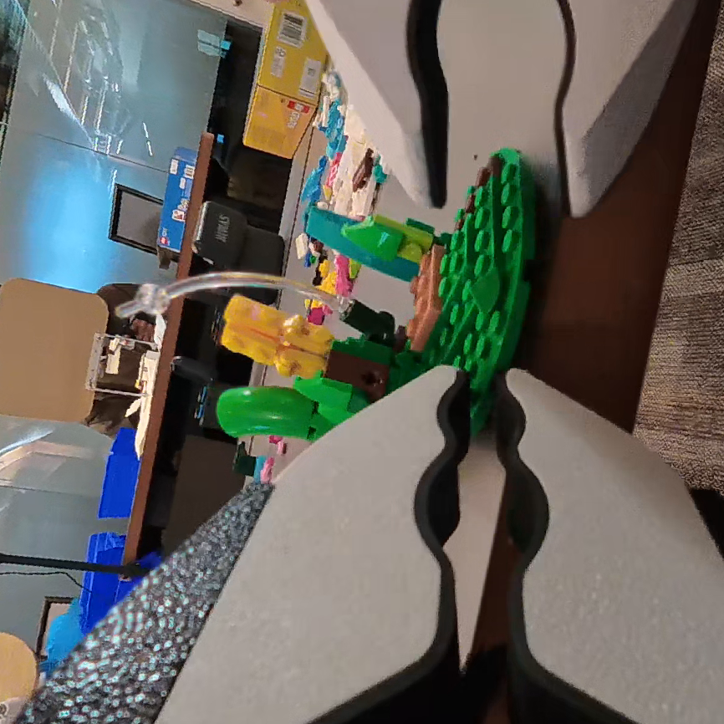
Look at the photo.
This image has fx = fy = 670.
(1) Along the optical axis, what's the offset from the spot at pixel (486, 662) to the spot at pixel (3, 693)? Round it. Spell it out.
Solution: fifty centimetres
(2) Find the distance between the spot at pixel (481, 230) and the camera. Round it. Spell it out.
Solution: sixteen centimetres
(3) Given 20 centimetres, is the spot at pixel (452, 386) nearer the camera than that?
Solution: yes
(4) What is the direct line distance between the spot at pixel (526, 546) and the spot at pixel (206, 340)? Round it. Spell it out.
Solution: one hundred ninety-five centimetres
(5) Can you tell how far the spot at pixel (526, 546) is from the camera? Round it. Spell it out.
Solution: ten centimetres
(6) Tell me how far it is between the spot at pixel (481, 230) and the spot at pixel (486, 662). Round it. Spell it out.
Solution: ten centimetres
